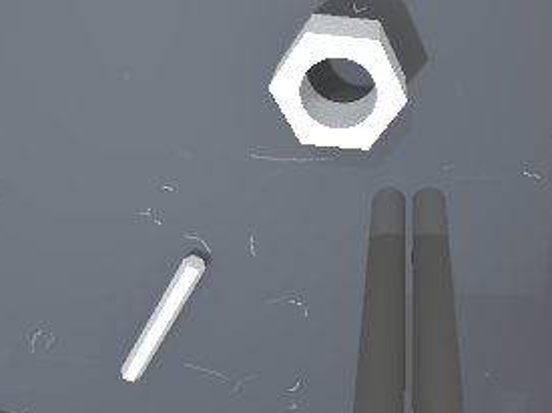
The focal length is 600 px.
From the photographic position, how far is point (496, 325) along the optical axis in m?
0.221

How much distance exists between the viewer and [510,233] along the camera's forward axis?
19.6cm

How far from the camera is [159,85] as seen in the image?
18.6 centimetres

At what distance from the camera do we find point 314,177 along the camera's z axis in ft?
0.641

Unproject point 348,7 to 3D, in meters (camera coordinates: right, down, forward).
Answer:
(0.020, -0.055, 0.162)

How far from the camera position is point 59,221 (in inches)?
8.68

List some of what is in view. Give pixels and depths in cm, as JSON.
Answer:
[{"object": "nut", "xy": [326, 113], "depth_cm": 17.2}]

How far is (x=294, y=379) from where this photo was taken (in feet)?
0.825

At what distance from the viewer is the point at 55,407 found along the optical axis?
0.910 feet

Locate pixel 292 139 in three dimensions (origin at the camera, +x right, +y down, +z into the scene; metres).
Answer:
(0.006, -0.021, 0.189)

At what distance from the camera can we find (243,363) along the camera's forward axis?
0.818 ft
